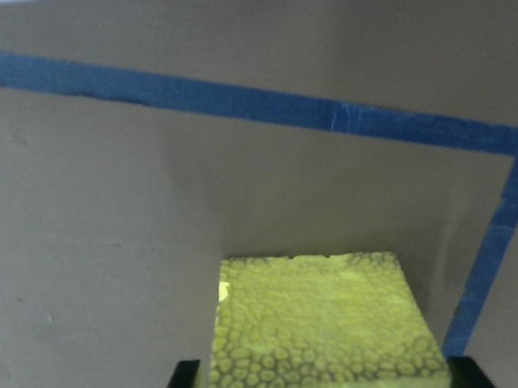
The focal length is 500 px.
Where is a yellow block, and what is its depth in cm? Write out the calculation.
Pixel: (329, 368)
Opposite edges: (213, 354), (440, 354)
Apparent span = 440 - 213 = 227 px
Actual span ≈ 5.9 cm
Distance = focal length · actual span / apparent span = 500 · 5.9 / 227 = 13.0 cm
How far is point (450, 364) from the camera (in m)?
0.145
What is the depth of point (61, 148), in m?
0.150
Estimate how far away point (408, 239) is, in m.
0.172
